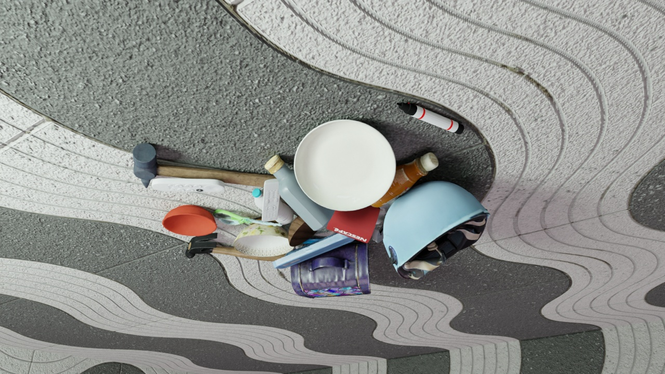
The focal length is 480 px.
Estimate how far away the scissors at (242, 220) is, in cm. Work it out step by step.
Edges: (215, 209), (281, 226)
Physical size parallel to the image plane ≈ 15.6 cm
Apparent size = √((281 - 215)² + (226 - 209)²) = 68 px
Distance from the camera = focal length × physical size / apparent size = 480 × 15.6 / 68 = 110.1 cm
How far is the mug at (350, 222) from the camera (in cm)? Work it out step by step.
Edges: (333, 213), (375, 227)
Physical size parallel to the image plane ≈ 9.8 cm
Apparent size = √((375 - 333)² + (227 - 213)²) = 44 px
Distance from the camera = focal length × physical size / apparent size = 480 × 9.8 / 44 = 106.9 cm
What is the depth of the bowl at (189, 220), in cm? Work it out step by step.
Edges: (162, 221), (216, 223)
Physical size parallel to the image plane ≈ 12.5 cm
Apparent size = √((216 - 162)² + (223 - 221)²) = 54 px
Distance from the camera = focal length × physical size / apparent size = 480 × 12.5 / 54 = 111.1 cm
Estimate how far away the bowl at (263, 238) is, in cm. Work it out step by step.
Edges: (233, 240), (293, 248)
Physical size parallel to the image plane ≈ 14.6 cm
Apparent size = √((293 - 233)² + (248 - 240)²) = 61 px
Distance from the camera = focal length × physical size / apparent size = 480 × 14.6 / 61 = 114.9 cm
